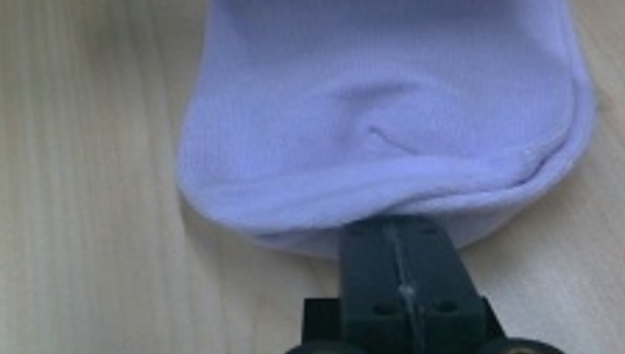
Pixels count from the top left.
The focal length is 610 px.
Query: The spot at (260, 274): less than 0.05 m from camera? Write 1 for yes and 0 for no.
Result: 0
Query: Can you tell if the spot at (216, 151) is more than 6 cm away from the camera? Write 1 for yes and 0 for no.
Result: 1
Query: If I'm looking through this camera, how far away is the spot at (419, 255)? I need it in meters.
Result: 0.083 m
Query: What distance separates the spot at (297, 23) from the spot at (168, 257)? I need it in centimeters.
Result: 6.0 cm
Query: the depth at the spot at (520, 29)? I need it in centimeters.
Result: 12.3 cm
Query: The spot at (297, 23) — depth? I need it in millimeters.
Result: 140 mm
